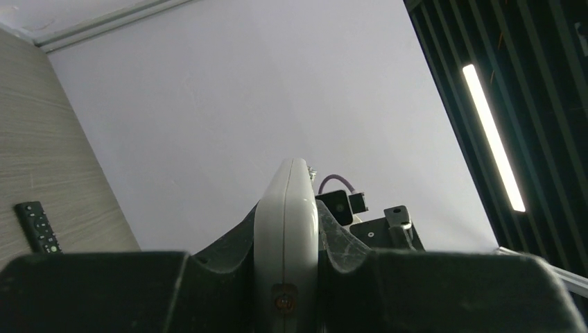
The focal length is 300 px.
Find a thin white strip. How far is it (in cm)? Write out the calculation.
Position in the image: (476, 91)
Edge pixels: (467, 65), (519, 210)
Span in the image = sqrt((519 - 467)^2 + (210 - 65)^2) = 154 px
True span ≈ 115.1 cm
Depth = focal length * true span / span in the image = 300 * 115.1 / 154 = 224.2 cm
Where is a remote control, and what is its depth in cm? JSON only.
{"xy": [29, 211], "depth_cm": 44.1}
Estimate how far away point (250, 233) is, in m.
0.094
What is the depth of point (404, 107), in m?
0.866
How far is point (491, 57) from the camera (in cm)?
201.0
